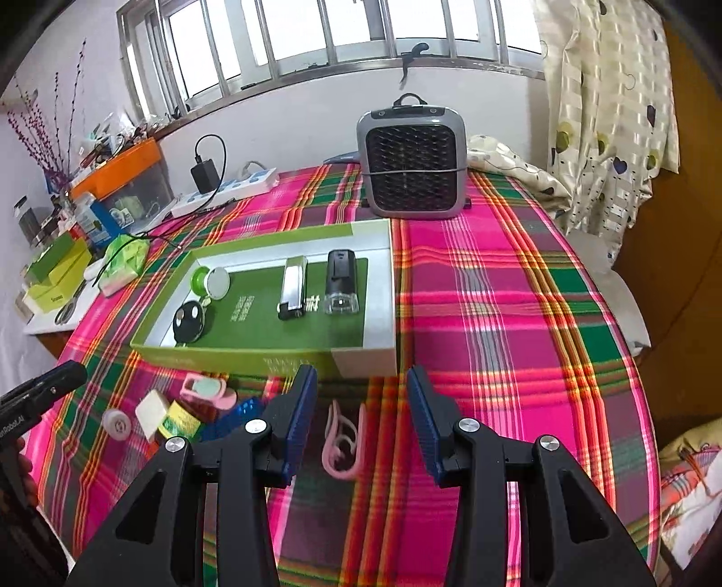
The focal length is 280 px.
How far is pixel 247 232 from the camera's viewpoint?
35.8 centimetres

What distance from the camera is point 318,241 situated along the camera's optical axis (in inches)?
10.73

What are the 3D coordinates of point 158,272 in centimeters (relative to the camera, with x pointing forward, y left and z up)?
(34.2, 30.6, 4.8)

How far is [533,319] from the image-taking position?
189 millimetres

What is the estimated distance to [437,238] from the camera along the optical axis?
27.8 centimetres

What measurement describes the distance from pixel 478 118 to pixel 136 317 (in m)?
0.775

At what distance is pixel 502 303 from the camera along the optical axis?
0.207 metres

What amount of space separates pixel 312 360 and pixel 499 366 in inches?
4.95

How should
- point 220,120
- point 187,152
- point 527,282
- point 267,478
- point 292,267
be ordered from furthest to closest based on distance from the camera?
point 187,152 > point 220,120 > point 292,267 > point 527,282 > point 267,478

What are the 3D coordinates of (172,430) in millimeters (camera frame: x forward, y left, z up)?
(138, 123, -83)

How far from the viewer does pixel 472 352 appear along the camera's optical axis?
181 millimetres

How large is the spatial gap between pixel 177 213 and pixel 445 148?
54.4cm

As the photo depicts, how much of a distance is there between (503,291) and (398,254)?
107 mm

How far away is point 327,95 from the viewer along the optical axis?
0.500 metres

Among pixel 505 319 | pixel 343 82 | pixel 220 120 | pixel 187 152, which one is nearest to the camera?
pixel 505 319

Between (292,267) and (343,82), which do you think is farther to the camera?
(343,82)

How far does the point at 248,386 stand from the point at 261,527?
160 millimetres

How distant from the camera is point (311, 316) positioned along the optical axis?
8.96 inches

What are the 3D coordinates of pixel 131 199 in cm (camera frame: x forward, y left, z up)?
(48.7, 57.4, 26.1)

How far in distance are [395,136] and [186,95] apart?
2.503 feet

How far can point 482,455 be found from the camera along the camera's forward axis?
0.206 ft

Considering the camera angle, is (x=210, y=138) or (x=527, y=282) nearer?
(x=527, y=282)

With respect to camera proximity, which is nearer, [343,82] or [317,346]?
[317,346]
